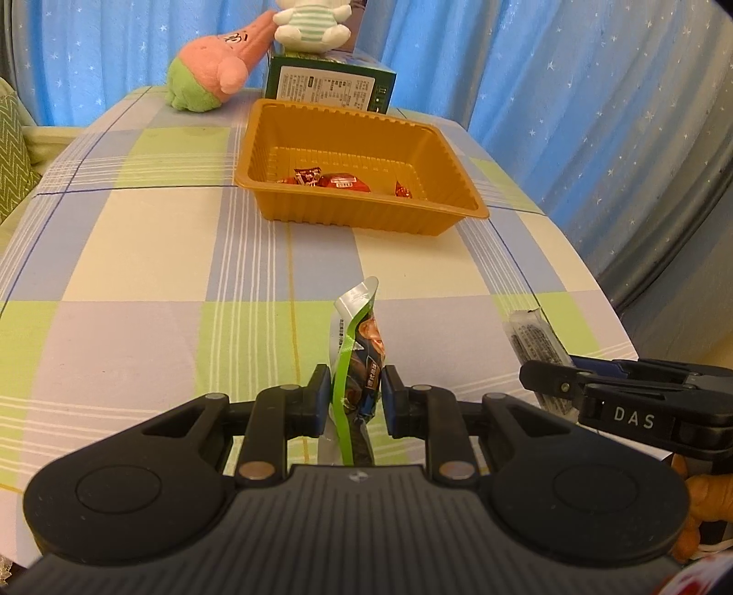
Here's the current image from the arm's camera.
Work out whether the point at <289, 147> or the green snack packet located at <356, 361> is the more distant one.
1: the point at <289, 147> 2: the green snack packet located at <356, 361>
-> 1
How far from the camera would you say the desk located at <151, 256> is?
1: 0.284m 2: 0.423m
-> 1
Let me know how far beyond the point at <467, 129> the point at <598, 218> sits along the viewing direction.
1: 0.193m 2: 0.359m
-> 1
